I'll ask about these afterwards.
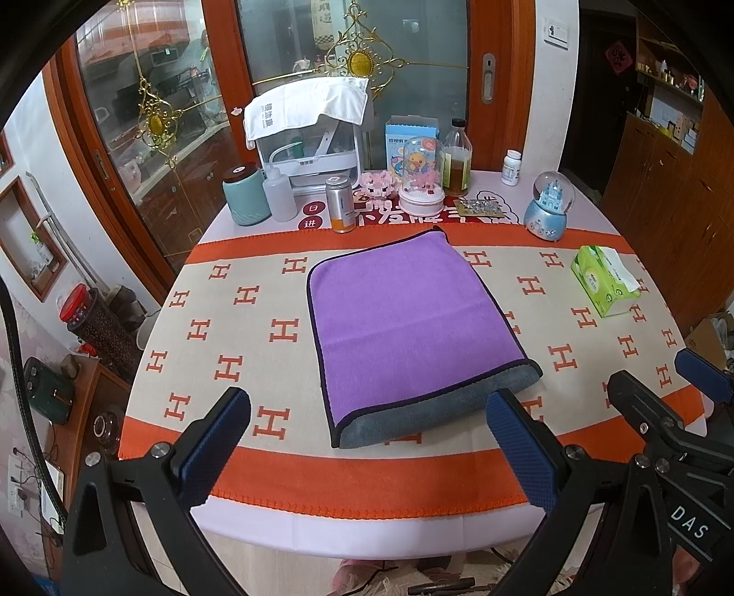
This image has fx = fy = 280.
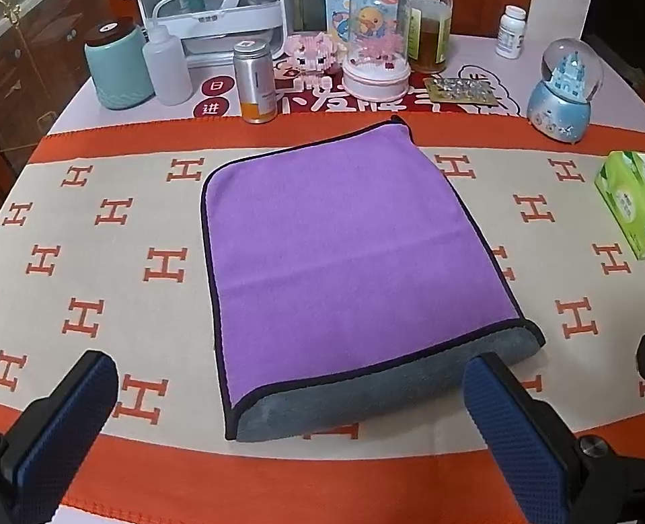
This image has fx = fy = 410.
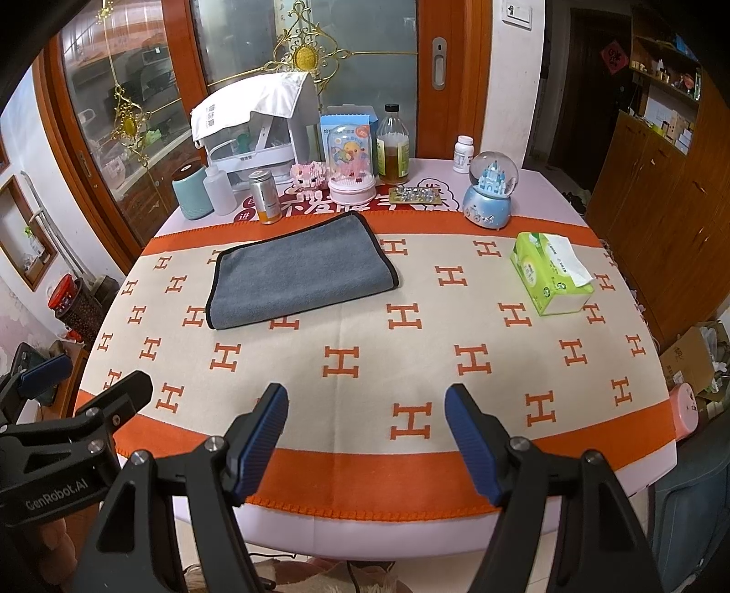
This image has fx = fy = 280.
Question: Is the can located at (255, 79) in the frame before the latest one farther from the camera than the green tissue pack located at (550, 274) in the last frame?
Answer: yes

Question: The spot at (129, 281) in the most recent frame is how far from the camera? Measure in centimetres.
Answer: 48.8

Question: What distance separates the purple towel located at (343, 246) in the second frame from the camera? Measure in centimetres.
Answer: 42.6

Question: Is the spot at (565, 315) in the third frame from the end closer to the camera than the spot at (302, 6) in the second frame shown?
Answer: yes

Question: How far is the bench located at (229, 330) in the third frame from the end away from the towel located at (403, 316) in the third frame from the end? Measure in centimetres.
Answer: 29.1

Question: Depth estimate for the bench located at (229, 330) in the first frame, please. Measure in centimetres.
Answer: 44.0

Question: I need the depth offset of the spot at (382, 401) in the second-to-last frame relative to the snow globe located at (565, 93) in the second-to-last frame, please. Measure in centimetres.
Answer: -16.1

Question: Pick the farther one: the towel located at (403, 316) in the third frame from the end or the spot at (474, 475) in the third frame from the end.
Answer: towel located at (403, 316) in the third frame from the end

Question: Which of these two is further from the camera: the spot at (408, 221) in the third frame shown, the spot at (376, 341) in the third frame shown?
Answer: spot at (408, 221) in the third frame shown

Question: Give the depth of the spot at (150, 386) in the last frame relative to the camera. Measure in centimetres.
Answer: 11.6

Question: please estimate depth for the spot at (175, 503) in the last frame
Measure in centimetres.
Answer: 23.7

